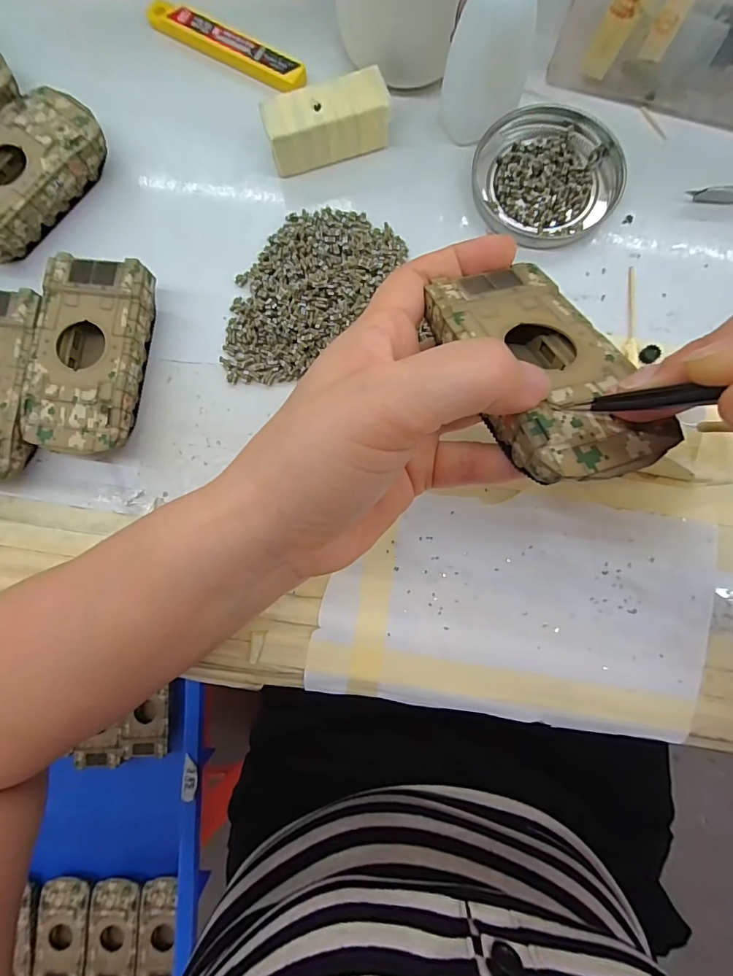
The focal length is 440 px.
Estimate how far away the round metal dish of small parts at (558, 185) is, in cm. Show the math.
Endpoints: (471, 176), (627, 176)
Physical span ≈ 8.6 cm
Apparent span = 627 − 471 = 156 px
Distance = focal length × physical span ÷ apparent span = 440 × 8.6 ÷ 156 = 24.3 cm
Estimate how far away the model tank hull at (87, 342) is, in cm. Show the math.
Endpoints: (105, 260), (69, 454)
Physical span ≈ 10.2 cm
Apparent span = √((105 − 69)² + (454 − 260)²) = 197 px
Distance = focal length × physical span ÷ apparent span = 440 × 10.2 ÷ 197 = 22.8 cm
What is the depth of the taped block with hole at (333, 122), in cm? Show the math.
Endpoints: (268, 141), (390, 104)
Physical span ≈ 6.9 cm
Apparent span = √((390 − 268)² + (141 − 104)²) = 127 px
Distance = focal length × physical span ÷ apparent span = 440 × 6.9 ÷ 127 = 23.9 cm
